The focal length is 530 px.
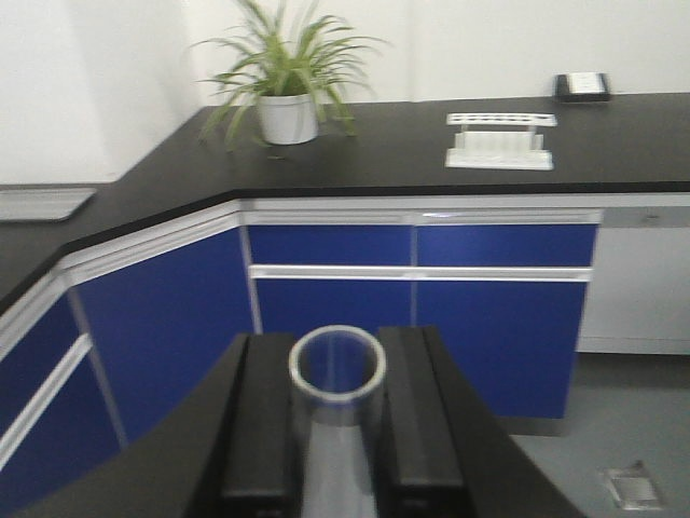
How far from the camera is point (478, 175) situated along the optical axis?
1.138 metres

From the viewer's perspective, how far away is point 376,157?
1.268 metres

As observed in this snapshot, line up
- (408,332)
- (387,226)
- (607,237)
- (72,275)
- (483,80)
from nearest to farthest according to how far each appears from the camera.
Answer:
(408,332) → (72,275) → (387,226) → (607,237) → (483,80)

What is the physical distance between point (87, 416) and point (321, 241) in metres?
0.595

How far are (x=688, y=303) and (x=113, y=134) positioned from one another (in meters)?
1.656

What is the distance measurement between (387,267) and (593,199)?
45.2 centimetres

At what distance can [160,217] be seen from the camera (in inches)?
41.52

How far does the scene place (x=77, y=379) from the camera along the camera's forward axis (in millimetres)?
1032

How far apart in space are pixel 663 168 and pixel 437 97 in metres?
0.776

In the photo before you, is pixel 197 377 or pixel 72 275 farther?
pixel 197 377

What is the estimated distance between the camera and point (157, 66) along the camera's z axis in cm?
144.6

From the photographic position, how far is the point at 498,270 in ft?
3.968

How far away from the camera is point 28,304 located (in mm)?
896

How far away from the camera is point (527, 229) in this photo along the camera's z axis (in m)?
1.157

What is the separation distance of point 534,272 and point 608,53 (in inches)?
33.79

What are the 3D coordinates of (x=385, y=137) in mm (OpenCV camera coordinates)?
(142, -261, 1405)

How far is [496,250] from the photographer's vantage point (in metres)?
1.188

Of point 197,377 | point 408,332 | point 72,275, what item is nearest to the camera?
point 408,332

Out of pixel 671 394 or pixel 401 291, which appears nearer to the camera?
pixel 401 291

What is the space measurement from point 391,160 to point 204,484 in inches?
47.52

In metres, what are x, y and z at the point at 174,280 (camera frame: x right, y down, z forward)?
(-0.337, 0.094, 1.142)

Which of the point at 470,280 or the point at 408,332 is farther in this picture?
the point at 470,280

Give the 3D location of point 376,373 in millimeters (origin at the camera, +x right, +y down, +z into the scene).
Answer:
(8, 23, 90)
